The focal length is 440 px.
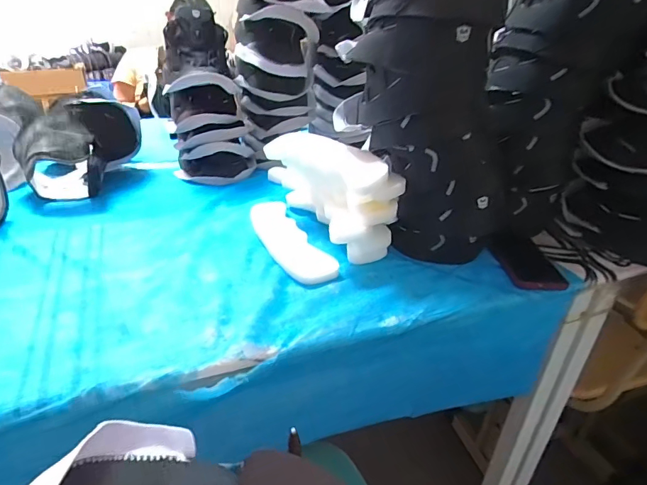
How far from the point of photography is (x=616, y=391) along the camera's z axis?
2.797 ft

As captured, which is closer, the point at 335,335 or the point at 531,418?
the point at 335,335

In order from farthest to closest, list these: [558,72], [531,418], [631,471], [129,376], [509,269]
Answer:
[631,471] → [531,418] → [509,269] → [558,72] → [129,376]

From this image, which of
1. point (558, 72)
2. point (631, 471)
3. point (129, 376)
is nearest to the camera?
point (129, 376)

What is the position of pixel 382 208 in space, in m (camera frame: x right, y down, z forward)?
(0.087, -0.052, 0.678)

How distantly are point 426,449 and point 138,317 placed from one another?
1.303 m

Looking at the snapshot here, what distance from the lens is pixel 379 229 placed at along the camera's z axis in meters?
0.724

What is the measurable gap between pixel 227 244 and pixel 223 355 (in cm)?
26.3

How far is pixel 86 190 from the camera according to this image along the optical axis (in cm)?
87.5

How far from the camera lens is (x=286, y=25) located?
0.920 meters

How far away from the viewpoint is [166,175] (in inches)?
38.93

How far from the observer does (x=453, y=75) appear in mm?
564

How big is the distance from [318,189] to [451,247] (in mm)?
241

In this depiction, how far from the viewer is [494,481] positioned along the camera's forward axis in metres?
0.927

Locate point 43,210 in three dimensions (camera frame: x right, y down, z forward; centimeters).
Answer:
(-52.8, -6.1, 80.2)

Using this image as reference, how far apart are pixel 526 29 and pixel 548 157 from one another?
185 mm

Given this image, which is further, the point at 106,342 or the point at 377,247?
the point at 377,247

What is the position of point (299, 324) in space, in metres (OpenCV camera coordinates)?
(-0.032, 0.109, 0.587)

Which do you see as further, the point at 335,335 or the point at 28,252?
the point at 28,252

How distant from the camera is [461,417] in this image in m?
1.218

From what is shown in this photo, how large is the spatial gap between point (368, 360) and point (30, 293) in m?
0.492

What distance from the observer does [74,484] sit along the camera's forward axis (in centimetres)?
24.6

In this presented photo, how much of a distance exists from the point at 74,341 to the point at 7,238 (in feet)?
1.049
